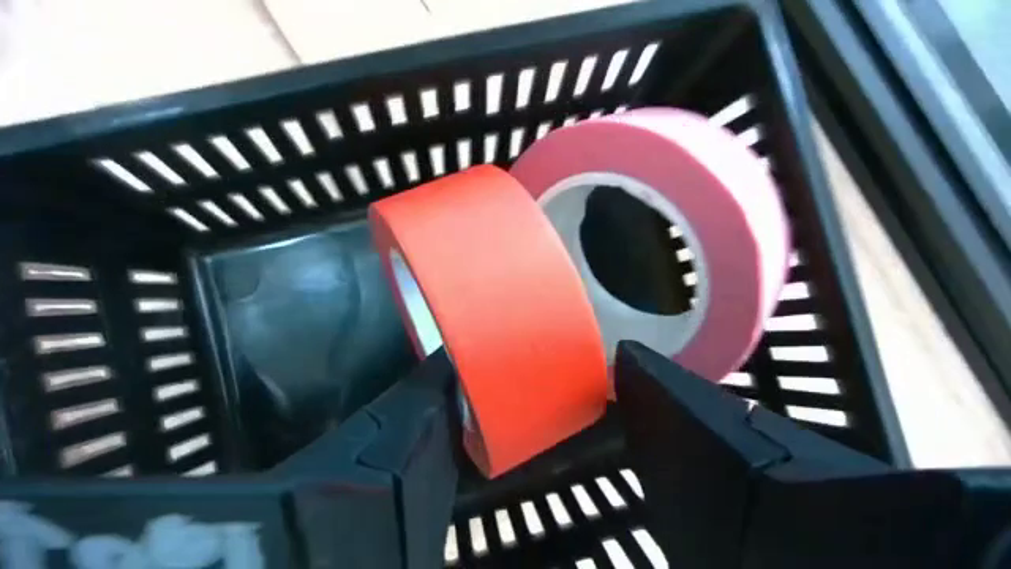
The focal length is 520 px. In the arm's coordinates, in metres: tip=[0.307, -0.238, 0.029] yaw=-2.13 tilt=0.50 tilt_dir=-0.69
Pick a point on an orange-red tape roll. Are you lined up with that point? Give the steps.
Orange-red tape roll: at (498, 324)
Spot straight below the gripper: (552, 369)
Gap right in the picture ~ -0.013 m
Gap up in the picture ~ 0.008 m
Picture right, in the arm's axes = (cos(yaw), sin(yaw)) = (cos(-2.13), sin(-2.13)) = (-0.531, -0.848)
Picture up, in the arm's axes = (-sin(yaw), cos(yaw)) = (0.848, -0.531)
Move = gap right * picture right + gap up * picture up = -0.013 * (-0.531, -0.848) + 0.008 * (0.848, -0.531) = (0.014, 0.007) m
Goal = tip + move = (0.307, -0.238) + (0.014, 0.007) = (0.321, -0.231) m
Distance to move = sqrt(0.014**2 + 0.007**2) = 0.016 m
Lined up (within 0.02 m)? 0.016 < 0.02, so yes
